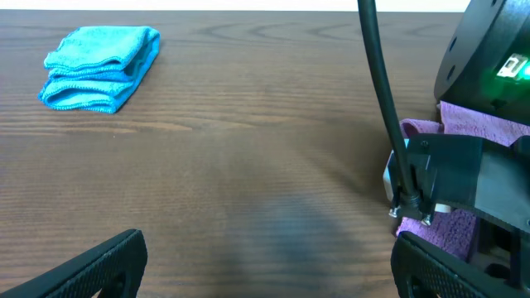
**Please report the distance between the lens and the cloth at pixel (100, 61).**
12.1 inches.

**How far should the fingers shift up or down, in the wrist frame, to be in line with the cloth at pixel (100, 61)?**
It's 1.1 inches up.

**Relative to my gripper, is the cloth at pixel (100, 61) on the left or the right?**
Left, no doubt.

